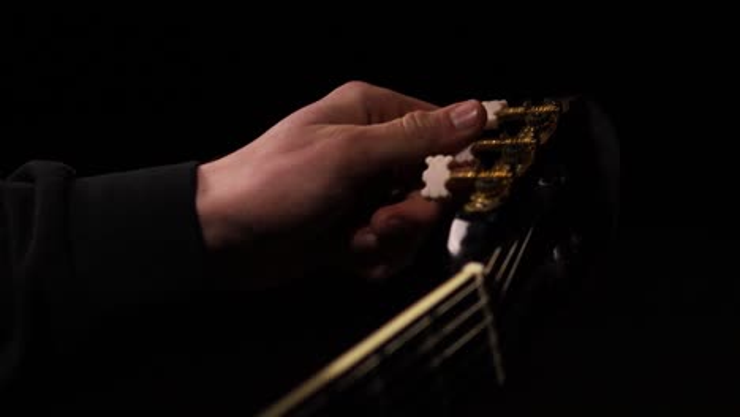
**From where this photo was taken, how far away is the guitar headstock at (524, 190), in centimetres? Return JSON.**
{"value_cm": 55.0}

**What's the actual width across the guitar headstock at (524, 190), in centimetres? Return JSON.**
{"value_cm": 8.6}

